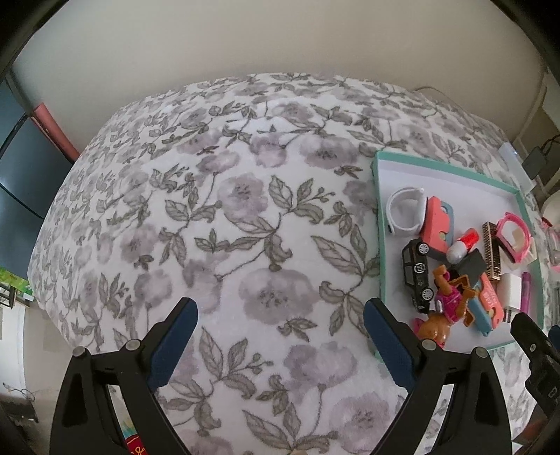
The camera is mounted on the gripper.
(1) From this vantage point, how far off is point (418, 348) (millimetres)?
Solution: 64 millimetres
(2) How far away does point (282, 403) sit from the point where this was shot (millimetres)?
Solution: 164 millimetres
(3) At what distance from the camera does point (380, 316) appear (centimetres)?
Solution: 9.3 centimetres
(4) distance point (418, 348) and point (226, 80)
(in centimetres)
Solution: 62.1 centimetres
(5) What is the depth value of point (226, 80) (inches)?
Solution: 17.1 inches
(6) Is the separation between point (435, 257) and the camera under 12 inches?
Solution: yes
